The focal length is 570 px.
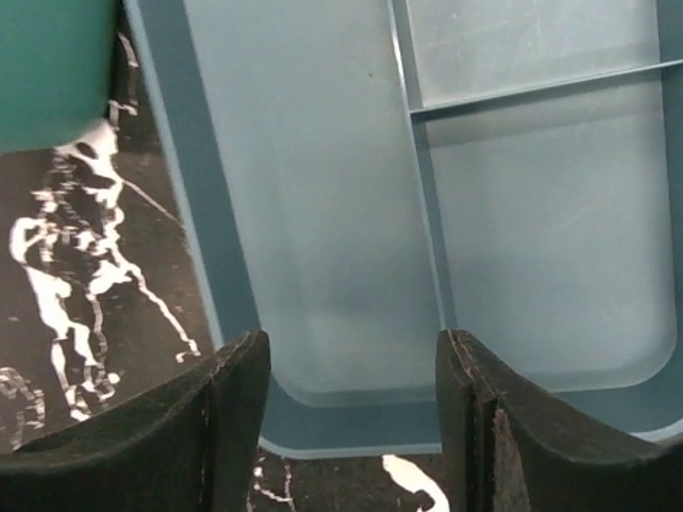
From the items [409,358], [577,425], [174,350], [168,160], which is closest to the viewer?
[577,425]

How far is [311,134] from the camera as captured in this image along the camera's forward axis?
0.196 m

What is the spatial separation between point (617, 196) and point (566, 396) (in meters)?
0.070

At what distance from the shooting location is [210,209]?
0.649 feet

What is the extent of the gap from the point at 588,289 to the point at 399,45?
0.100 metres

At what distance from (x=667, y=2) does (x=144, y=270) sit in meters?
0.198

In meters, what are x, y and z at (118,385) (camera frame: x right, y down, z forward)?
(-0.094, 0.055, 0.246)

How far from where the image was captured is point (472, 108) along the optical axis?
18.0 centimetres

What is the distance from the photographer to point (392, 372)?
0.208m

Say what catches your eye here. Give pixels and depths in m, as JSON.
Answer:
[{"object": "tray", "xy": [338, 226], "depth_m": 0.201}]

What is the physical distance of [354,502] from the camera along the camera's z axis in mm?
229

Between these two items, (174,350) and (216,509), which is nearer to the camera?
(216,509)

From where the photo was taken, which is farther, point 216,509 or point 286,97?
point 286,97

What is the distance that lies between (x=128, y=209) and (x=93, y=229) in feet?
0.061

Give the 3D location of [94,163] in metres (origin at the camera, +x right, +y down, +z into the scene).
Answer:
(-0.093, -0.035, 0.224)

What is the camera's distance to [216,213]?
201 mm

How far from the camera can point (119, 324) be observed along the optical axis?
0.239 meters

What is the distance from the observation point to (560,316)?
187mm
